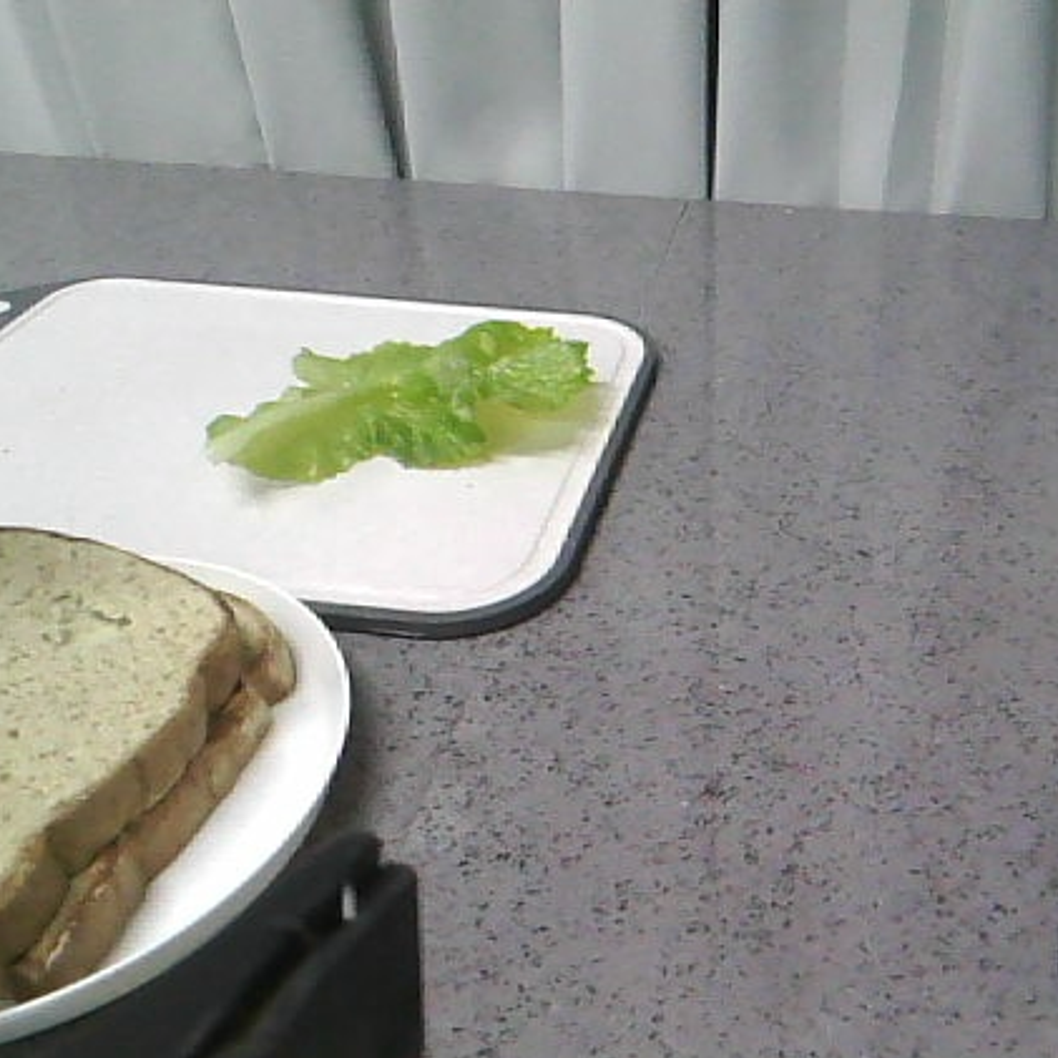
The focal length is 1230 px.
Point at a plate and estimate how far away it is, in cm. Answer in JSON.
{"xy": [242, 848], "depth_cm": 33.1}
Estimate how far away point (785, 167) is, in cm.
74.7
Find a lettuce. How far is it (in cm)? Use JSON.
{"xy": [413, 403], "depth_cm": 50.7}
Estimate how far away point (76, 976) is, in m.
0.298
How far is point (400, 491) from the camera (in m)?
0.483
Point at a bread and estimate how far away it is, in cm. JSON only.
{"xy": [84, 677], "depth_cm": 34.4}
